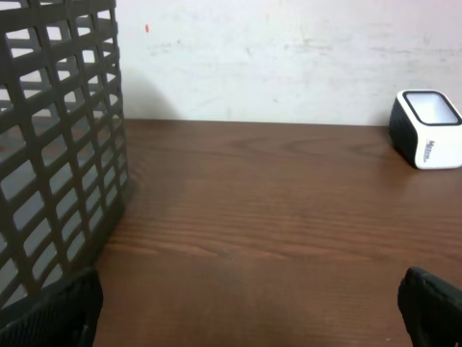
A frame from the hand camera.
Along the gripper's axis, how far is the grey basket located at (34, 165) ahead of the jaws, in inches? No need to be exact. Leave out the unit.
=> 4
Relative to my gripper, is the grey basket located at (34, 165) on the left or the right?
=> left
